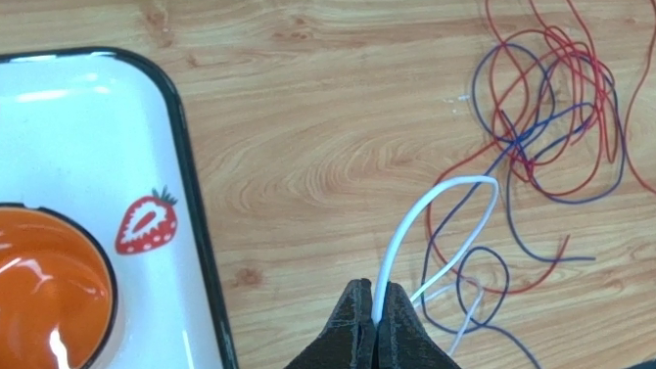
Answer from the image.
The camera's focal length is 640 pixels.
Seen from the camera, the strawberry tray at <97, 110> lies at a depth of 38.7 cm.
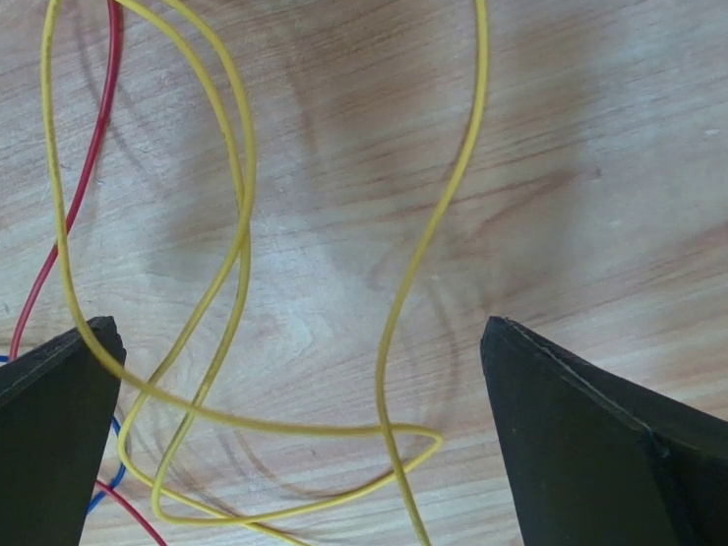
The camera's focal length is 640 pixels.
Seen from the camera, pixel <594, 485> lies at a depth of 9.5 cm.
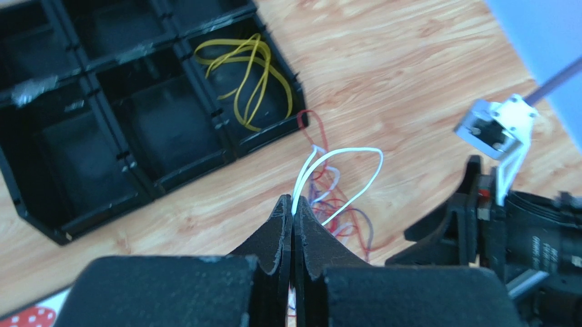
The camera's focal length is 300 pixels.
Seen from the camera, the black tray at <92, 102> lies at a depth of 35.5 cm.
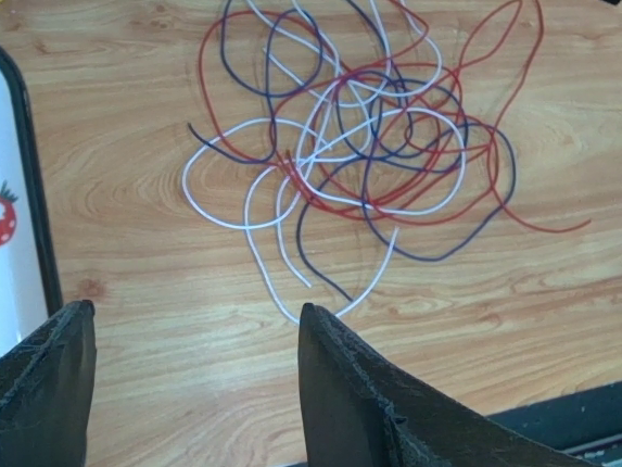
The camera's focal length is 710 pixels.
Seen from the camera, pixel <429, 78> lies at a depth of 49.6 cm.
